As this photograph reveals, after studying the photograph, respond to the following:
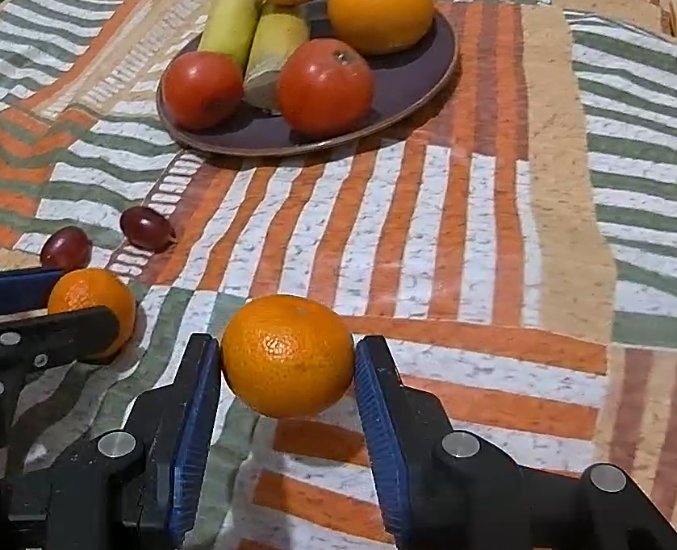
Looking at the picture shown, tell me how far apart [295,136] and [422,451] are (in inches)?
8.34

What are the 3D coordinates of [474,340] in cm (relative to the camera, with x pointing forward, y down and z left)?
(17.5, 2.4, -4.9)

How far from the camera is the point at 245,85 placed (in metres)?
0.263

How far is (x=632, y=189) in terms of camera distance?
0.226 m

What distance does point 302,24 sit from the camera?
11.43 inches

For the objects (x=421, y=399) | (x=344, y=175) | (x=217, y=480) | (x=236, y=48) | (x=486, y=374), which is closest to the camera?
(x=421, y=399)

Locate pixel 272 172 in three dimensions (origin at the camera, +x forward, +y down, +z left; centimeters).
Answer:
(24.5, -5.1, 3.3)

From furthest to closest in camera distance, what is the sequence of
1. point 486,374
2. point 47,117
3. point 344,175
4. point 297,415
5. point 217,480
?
1. point 47,117
2. point 344,175
3. point 486,374
4. point 217,480
5. point 297,415

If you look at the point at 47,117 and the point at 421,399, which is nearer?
the point at 421,399

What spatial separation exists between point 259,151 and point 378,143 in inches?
2.42

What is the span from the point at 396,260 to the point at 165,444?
0.136 metres

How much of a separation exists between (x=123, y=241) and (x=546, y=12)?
333mm

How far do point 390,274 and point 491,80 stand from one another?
0.149 m

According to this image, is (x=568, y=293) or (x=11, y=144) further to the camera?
(x=11, y=144)

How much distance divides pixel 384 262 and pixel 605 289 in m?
0.092

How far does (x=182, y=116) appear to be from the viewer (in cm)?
25.9

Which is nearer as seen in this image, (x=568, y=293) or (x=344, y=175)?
(x=568, y=293)

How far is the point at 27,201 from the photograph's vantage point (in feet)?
0.848

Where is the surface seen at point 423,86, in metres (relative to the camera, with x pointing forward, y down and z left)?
(0.258, -0.102, -0.048)

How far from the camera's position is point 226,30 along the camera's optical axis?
0.291 m

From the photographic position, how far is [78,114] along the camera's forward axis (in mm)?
289

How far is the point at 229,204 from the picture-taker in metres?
0.240

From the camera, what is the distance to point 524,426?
160 millimetres
